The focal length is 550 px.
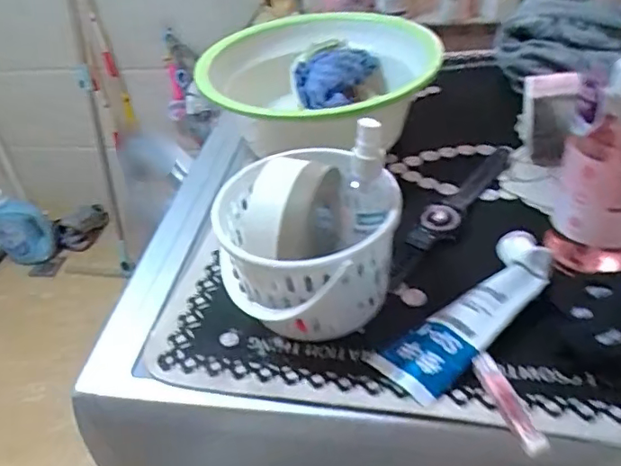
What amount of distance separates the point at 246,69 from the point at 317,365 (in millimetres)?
429

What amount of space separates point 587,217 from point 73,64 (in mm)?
1911

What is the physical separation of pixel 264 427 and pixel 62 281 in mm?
1839

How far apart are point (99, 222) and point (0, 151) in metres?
0.658

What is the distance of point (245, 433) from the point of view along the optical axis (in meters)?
0.406

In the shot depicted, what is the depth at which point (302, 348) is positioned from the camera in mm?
421

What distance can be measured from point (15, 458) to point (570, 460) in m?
1.506

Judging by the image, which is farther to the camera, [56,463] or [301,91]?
[56,463]

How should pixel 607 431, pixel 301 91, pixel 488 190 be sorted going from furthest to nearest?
pixel 301 91 > pixel 488 190 > pixel 607 431

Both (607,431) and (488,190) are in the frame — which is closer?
(607,431)

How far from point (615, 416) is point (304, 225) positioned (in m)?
0.235

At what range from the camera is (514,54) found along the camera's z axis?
657 mm

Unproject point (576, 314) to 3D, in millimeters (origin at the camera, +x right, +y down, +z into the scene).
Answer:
(186, 57, 385)

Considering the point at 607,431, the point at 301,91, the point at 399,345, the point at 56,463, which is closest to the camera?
the point at 607,431

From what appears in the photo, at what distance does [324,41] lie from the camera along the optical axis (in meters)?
0.675

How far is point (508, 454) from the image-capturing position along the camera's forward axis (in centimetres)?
36.6

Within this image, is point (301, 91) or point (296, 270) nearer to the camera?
point (296, 270)

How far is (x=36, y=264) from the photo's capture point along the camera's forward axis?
6.726 feet

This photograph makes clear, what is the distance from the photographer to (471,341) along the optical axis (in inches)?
15.38

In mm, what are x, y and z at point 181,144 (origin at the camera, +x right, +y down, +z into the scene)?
(-446, -306, 1902)

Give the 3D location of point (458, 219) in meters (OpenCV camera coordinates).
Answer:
(0.137, -0.012, 0.509)

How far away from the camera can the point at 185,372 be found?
40.8 centimetres

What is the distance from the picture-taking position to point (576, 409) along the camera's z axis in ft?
1.175
